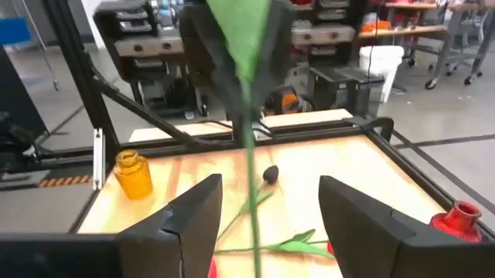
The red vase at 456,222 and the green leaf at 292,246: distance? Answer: 0.233 metres
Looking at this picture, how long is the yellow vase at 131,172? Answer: 0.112 metres
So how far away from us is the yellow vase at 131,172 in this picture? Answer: 0.533 metres
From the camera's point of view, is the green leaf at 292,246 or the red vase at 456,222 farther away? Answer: the green leaf
